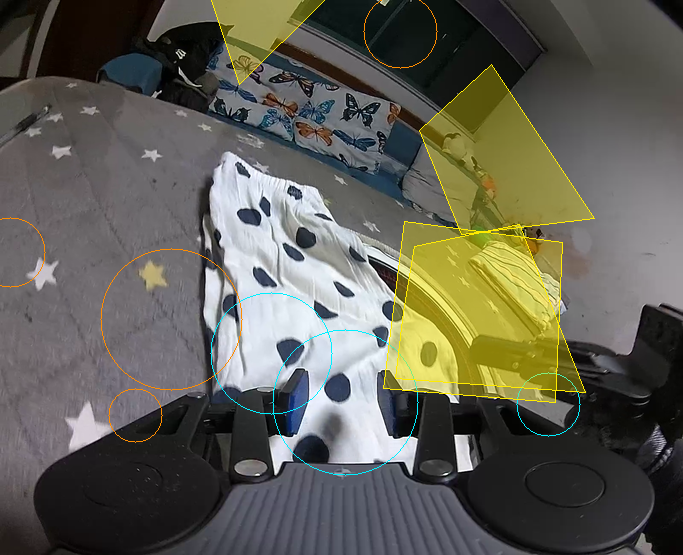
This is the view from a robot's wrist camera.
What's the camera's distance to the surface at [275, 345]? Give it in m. 0.168
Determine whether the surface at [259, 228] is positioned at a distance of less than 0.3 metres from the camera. yes
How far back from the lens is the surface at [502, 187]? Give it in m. 2.301
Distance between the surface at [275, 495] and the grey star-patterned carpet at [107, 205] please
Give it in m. 0.231
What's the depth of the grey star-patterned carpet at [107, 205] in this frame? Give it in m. 0.178
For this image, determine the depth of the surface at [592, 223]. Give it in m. 1.577
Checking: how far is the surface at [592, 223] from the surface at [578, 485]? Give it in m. 2.279
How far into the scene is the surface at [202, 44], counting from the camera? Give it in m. 1.092
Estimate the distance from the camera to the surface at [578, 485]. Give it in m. 0.043
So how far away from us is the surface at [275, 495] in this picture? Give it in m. 0.052
